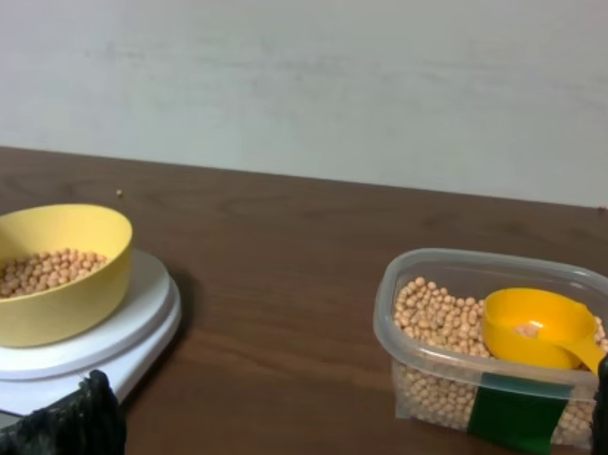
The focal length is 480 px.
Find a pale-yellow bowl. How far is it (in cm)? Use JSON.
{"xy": [33, 319], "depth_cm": 27.0}
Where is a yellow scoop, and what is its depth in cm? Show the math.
Position in the image: (538, 330)
Edge pixels: (484, 321), (593, 334)
Size in pixels = sqrt((593 - 484)**2 + (334 - 321)**2) = 110 px
True size ~ 6.2 cm
Distance = focal length * true size / size in pixels = 480 * 6.2 / 110 = 27.1 cm
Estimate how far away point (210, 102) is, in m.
0.612
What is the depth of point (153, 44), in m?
0.589
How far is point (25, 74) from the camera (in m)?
0.640
